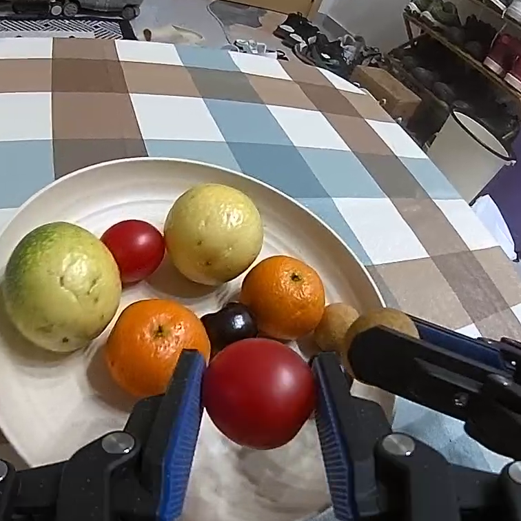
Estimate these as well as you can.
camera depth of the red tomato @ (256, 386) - 10.6 centimetres
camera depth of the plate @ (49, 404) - 14.7 centimetres
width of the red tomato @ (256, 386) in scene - 3.0 centimetres
